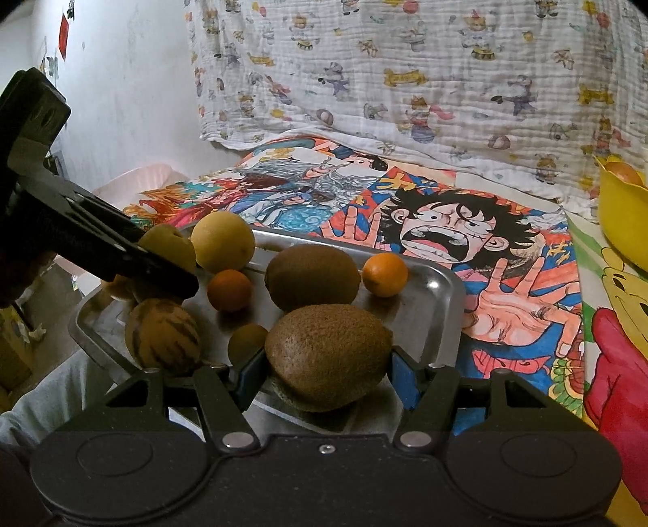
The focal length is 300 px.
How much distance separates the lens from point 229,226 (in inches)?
9.49

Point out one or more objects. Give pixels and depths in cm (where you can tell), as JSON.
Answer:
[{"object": "small brown fruit", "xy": [248, 343]}, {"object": "brown kiwi", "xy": [329, 353], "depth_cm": 12.2}, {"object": "striped brown fruit", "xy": [160, 336], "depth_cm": 15.4}, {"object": "yellow fruit", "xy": [223, 241], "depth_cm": 23.7}]

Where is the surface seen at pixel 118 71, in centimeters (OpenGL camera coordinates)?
(-86.5, 85.8, -80.0)

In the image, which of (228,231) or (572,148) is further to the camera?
(572,148)

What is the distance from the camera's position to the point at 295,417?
6.04 inches

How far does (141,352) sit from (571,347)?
26.4 cm

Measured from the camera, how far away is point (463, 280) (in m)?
0.241

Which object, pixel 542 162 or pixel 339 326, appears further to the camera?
pixel 542 162

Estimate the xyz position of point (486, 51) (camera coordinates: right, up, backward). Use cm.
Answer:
(23.2, 33.2, -30.1)

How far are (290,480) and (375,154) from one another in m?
0.516

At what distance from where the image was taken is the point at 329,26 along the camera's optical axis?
0.397 meters

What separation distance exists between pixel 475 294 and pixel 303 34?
537 mm

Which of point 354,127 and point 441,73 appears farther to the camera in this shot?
point 354,127

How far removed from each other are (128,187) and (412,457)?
1.319m

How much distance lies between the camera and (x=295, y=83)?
0.505m

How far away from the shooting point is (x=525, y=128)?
341 mm

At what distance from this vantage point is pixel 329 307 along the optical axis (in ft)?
0.468

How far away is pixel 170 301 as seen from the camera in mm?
174
